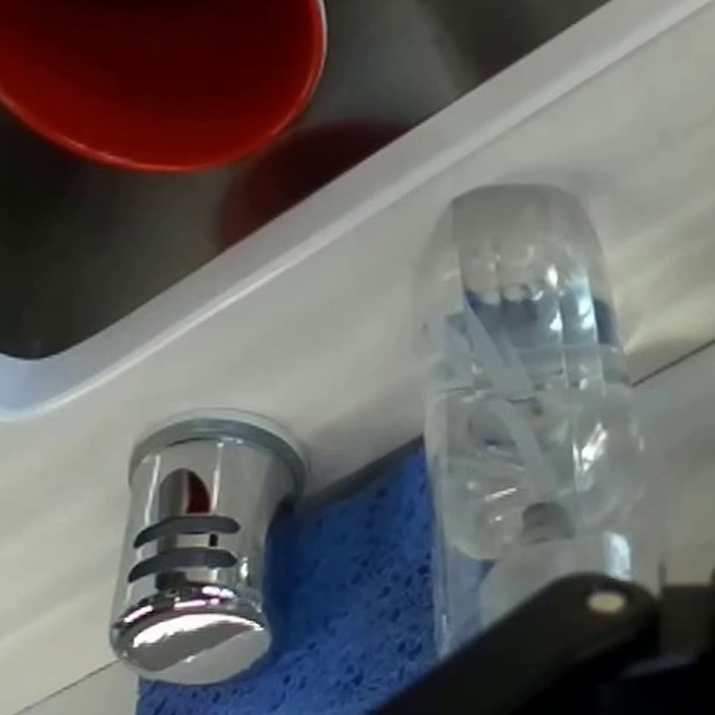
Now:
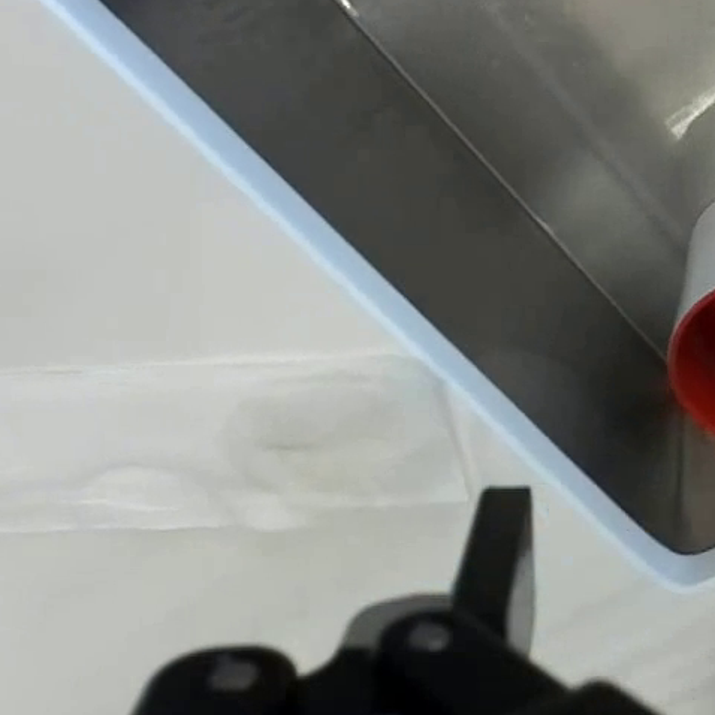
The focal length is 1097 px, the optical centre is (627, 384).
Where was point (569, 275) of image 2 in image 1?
out of view
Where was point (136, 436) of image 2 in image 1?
out of view
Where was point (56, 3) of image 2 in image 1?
out of view
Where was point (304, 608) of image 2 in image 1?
out of view
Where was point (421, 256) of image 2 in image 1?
out of view
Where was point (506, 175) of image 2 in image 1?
out of view
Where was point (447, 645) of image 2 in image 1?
on the gripper
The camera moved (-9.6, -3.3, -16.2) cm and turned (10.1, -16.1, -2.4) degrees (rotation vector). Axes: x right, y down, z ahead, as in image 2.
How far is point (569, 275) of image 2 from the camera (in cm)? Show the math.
Match in image 1: out of view, so can't triangulate
Depth by eye ≈ 57.0 cm
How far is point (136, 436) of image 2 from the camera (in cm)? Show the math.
Match in image 1: out of view, so can't triangulate
Depth by eye ≈ 43.8 cm
